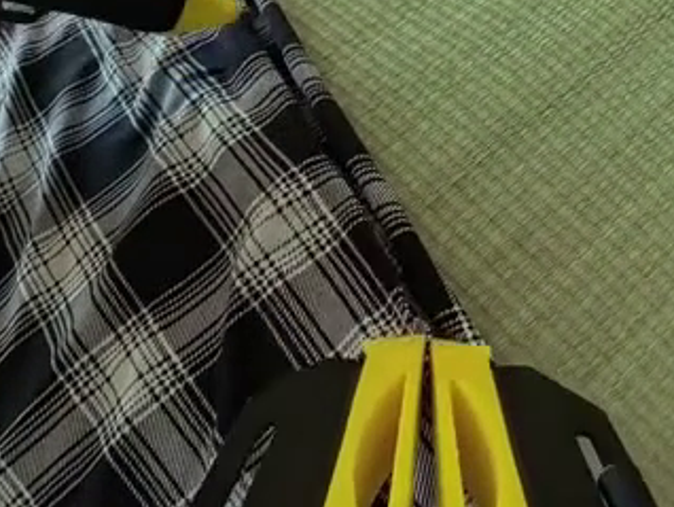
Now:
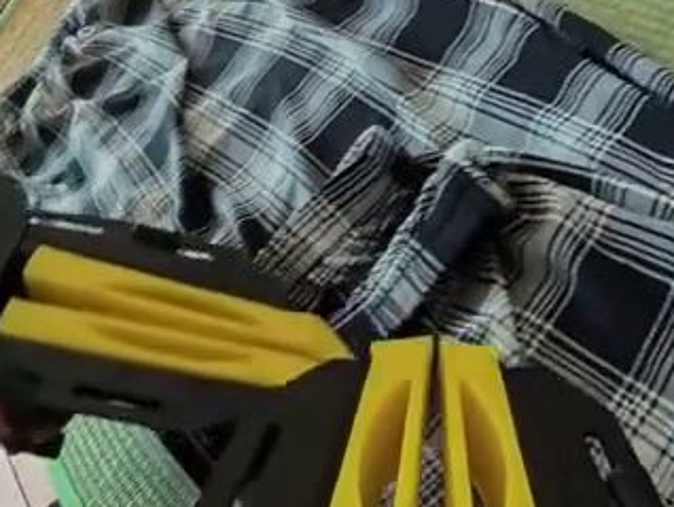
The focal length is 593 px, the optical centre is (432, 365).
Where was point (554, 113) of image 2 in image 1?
[222, 94]
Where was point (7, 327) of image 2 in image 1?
moved
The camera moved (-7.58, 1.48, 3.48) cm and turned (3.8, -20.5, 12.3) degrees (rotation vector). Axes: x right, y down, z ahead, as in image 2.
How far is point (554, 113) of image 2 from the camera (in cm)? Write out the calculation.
Match in image 1: (222, 94)
Lens distortion: too large to triangulate
Depth by eye ≈ 22.9 cm
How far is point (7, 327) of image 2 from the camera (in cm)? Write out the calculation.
Match in image 1: it moved, so can't triangulate
Depth by eye ≈ 12.8 cm
